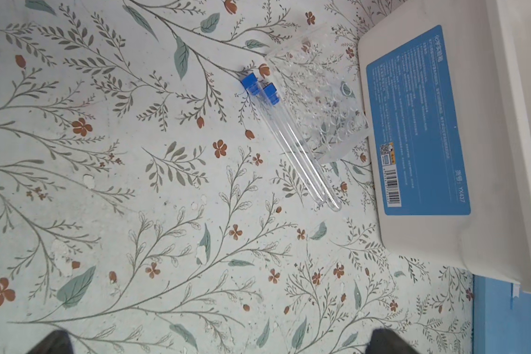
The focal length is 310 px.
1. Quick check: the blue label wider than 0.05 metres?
yep
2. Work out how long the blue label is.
approximately 0.181 metres
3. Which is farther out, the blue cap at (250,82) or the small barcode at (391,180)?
the small barcode
